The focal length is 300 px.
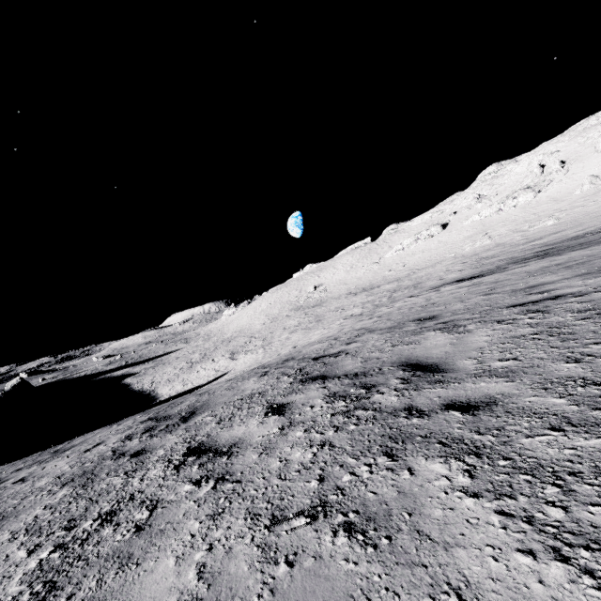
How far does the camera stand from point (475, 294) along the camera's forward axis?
9.31 m

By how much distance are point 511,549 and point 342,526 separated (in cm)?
75

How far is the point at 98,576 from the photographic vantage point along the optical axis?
5.82 feet

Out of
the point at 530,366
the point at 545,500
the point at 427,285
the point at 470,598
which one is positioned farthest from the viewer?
the point at 427,285

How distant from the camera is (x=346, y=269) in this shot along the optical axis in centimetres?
7081

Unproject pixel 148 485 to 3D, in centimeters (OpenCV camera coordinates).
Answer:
(-146, 178, 290)

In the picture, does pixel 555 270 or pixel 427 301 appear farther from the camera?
pixel 427 301

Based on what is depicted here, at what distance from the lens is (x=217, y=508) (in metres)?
2.08

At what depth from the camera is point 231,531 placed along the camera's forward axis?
1792mm

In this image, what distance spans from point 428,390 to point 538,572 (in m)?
2.00

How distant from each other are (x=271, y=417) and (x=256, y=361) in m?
28.3

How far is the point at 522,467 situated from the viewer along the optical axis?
160 centimetres

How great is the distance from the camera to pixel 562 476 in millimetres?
1461

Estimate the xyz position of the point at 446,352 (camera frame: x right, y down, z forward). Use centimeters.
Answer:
(199, 71, 410)

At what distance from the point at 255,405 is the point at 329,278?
6744 cm

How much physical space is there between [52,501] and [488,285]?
1230cm

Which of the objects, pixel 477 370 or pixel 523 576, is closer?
pixel 523 576

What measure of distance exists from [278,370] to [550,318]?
17.5 ft

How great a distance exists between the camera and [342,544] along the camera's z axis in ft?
4.78

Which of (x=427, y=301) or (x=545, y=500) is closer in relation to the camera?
(x=545, y=500)

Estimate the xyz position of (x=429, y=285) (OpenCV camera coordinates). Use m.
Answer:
(11.46, -1.38, 26.67)

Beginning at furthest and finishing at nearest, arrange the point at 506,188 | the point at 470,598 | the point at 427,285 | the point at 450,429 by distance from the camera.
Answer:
the point at 506,188, the point at 427,285, the point at 450,429, the point at 470,598

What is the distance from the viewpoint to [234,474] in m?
2.49
